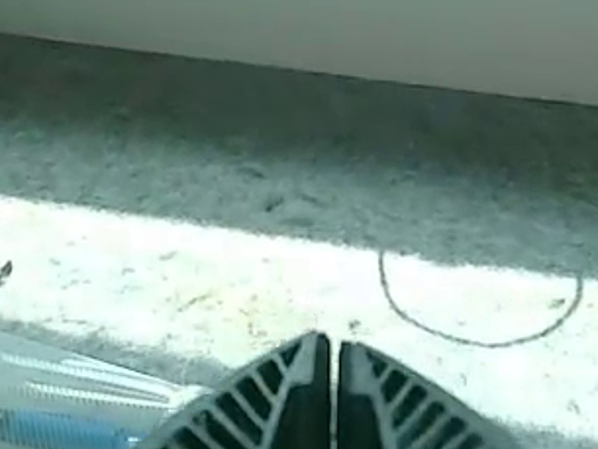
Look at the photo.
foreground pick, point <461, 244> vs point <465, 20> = point <461, 244>
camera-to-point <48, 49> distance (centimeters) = 57.9
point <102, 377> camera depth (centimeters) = 32.9
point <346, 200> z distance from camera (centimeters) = 44.5
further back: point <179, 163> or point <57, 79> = point <57, 79>
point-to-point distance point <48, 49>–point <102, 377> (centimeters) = 31.3
